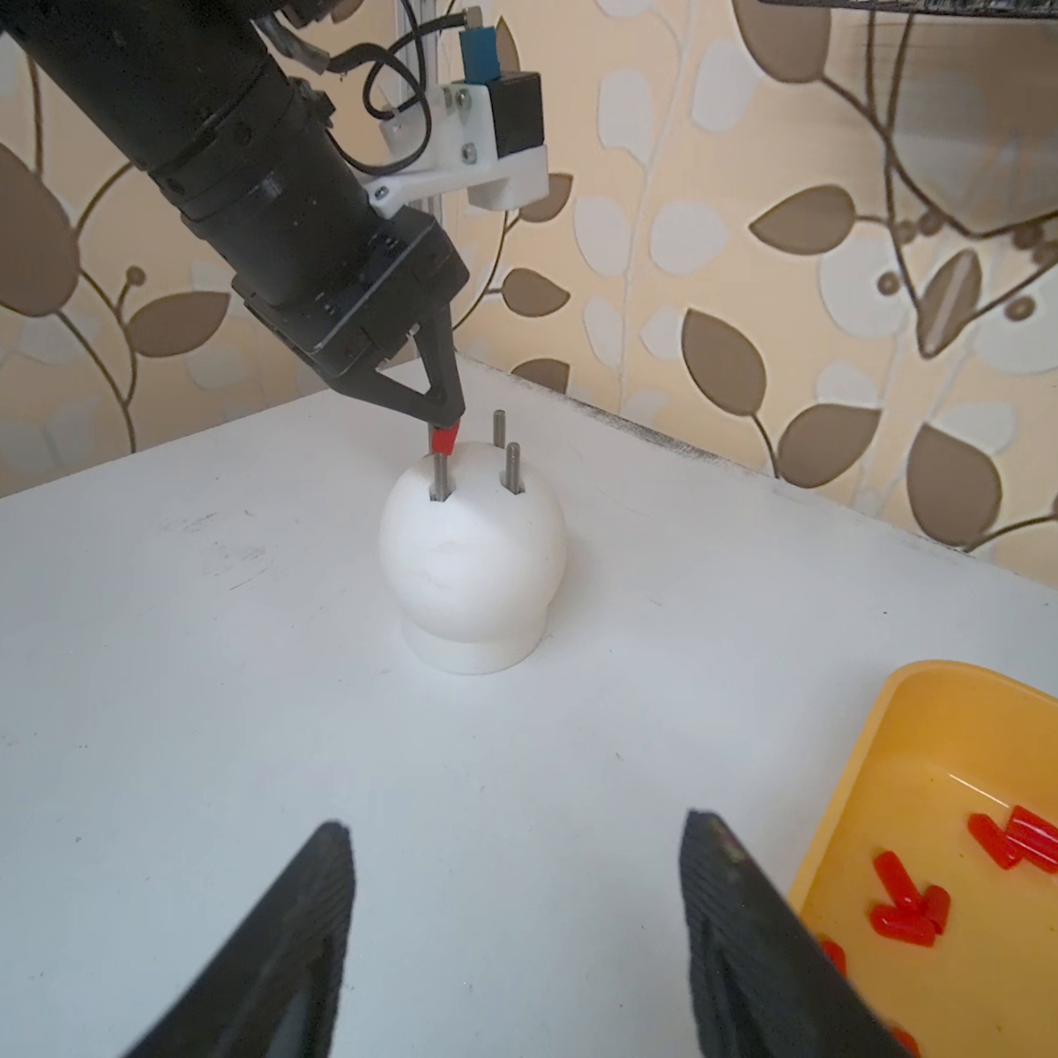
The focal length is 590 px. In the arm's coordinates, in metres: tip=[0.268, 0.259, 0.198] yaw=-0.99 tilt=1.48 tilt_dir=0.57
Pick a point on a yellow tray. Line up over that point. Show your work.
Yellow tray: at (1039, 979)
Spot straight below the gripper: below the picture
Offset right in the picture ~ 0.223 m
Offset up in the picture ~ 0.062 m
Picture right, in the arm's axes = (cos(yaw), sin(yaw)) = (cos(-0.99), sin(-0.99)) = (0.549, -0.836)
Picture up, in the arm's axes = (-sin(yaw), cos(yaw)) = (0.836, 0.549)
Move = offset right * picture right + offset up * picture up = 0.223 * (0.549, -0.836) + 0.062 * (0.836, 0.549) = (0.174, -0.152) m
Goal = tip + move = (0.268, 0.259) + (0.174, -0.152) = (0.442, 0.107) m
Length of the move = sqrt(0.174**2 + (-0.152)**2) = 0.231 m
Already lined up (within 0.02 m)? 0.231 >= 0.02, so no
